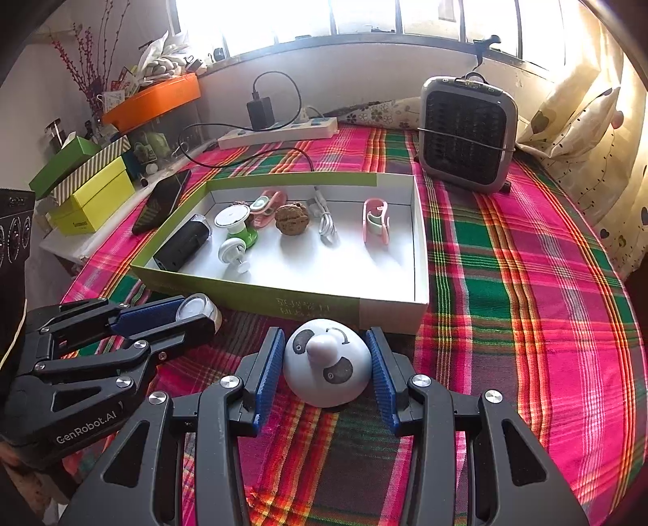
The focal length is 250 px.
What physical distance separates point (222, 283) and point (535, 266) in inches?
10.28

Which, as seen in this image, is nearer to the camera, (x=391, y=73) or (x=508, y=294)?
(x=508, y=294)

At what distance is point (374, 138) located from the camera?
39.5 centimetres

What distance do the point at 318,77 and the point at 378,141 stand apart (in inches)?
9.29

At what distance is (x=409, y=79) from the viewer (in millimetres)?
382

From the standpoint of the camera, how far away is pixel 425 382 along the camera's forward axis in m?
0.07

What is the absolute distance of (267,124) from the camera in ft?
1.44

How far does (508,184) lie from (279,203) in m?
0.29

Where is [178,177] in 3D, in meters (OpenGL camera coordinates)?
(-0.254, 0.167, -0.364)

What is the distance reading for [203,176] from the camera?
1.227 feet

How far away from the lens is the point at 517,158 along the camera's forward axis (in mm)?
335

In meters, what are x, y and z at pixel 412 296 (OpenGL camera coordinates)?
(0.063, -0.018, -0.165)

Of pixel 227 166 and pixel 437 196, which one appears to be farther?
pixel 227 166

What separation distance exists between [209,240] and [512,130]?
1.127 feet

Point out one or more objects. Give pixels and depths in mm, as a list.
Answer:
- plaid cloth (527, 283): 157 mm
- white panda-face dome (327, 366): 98 mm

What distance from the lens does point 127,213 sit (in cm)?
35.5

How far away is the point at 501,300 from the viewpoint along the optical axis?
15.2 cm

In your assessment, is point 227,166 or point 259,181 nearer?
point 259,181
